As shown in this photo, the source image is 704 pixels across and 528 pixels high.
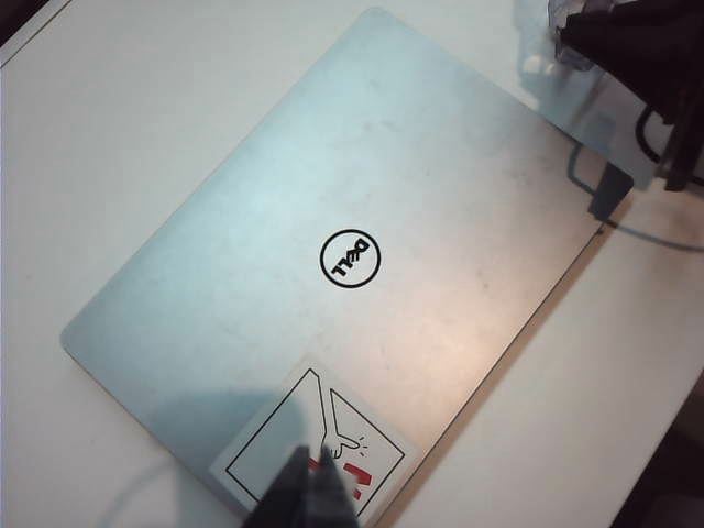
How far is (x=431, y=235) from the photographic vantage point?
329mm

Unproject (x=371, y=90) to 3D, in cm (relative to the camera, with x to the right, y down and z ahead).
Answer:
(0.7, -12.4, 35.6)

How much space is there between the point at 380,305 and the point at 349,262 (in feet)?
0.11

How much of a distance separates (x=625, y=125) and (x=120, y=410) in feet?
1.32

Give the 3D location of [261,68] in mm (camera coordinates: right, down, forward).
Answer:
(-77, -152, 387)

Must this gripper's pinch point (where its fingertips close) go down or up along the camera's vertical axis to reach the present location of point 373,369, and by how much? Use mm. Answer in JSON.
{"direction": "down", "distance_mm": 27}

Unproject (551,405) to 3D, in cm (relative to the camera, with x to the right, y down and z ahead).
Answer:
(12.1, 8.9, 32.0)

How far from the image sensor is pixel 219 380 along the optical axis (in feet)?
1.02

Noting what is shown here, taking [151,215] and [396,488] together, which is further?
[151,215]

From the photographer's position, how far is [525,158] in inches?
13.38

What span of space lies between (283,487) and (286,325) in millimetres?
238

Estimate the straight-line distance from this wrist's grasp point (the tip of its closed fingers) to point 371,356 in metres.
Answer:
0.22

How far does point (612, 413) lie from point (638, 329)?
5.8cm

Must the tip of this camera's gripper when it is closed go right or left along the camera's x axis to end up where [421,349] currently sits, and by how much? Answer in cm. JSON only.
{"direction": "right", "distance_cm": 4.7}

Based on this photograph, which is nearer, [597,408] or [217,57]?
[597,408]

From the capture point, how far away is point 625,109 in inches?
14.46

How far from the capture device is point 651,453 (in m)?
0.31

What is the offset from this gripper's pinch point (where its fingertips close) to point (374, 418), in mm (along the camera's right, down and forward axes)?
(17, 55, 209)

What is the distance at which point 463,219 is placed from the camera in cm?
33.1

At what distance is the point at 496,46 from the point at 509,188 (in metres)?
0.13

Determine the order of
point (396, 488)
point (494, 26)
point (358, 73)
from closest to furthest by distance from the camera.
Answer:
point (396, 488)
point (358, 73)
point (494, 26)

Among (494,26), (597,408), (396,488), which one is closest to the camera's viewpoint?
(396,488)

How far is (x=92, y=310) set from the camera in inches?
12.80

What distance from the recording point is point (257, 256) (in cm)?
33.0

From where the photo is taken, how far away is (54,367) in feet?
1.11

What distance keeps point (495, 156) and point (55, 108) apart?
1.093ft

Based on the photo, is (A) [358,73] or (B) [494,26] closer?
(A) [358,73]
